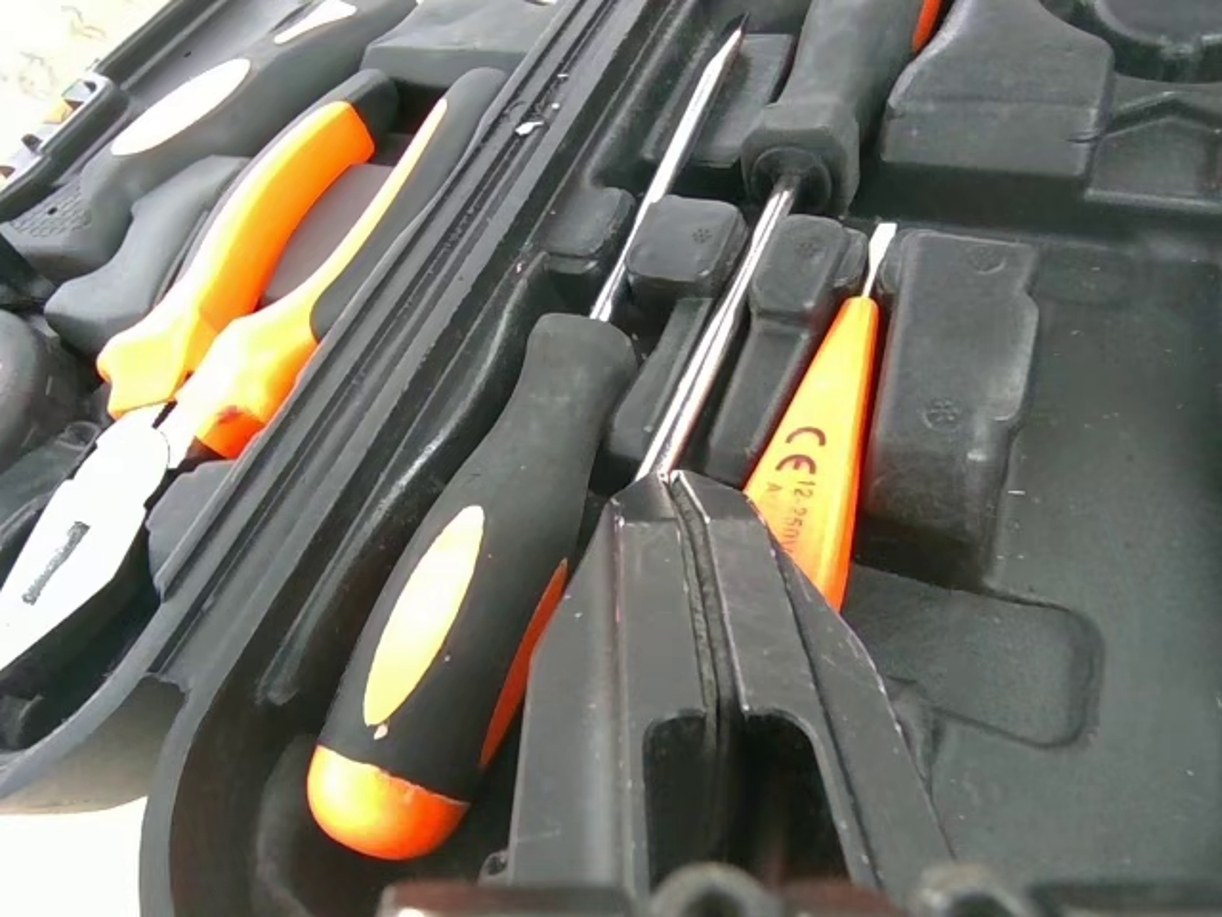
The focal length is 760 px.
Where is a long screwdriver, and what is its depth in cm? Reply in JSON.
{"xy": [499, 554], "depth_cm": 10.2}
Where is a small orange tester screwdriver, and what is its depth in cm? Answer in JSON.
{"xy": [823, 430], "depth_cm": 10.5}
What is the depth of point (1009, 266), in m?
0.111
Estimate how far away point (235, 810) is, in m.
0.094
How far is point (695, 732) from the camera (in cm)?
5.8
